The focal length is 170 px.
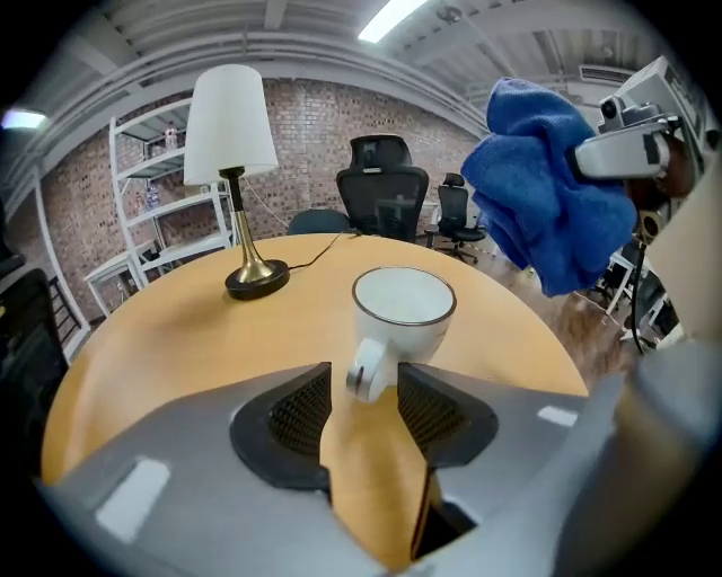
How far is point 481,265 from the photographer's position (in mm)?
2245

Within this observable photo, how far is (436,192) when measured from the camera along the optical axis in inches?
107.53

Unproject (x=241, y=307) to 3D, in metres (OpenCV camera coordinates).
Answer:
(-0.202, 0.038, 0.248)

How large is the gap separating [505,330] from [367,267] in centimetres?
28.1

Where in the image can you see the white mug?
[404, 311]

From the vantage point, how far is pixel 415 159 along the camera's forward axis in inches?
89.58

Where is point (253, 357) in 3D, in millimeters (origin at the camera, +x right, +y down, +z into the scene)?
(-126, 85, 168)

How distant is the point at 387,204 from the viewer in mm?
846

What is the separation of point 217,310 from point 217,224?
6.552ft

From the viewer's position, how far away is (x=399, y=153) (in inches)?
26.59

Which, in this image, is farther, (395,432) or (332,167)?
(332,167)

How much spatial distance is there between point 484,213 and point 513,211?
23mm

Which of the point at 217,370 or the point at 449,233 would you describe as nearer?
the point at 217,370

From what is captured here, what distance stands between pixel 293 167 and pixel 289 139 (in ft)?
1.091

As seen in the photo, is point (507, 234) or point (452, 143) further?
point (452, 143)

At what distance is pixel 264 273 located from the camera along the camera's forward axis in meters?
0.293

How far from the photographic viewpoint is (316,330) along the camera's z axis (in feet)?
0.690

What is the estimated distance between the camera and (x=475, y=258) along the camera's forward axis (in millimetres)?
2306
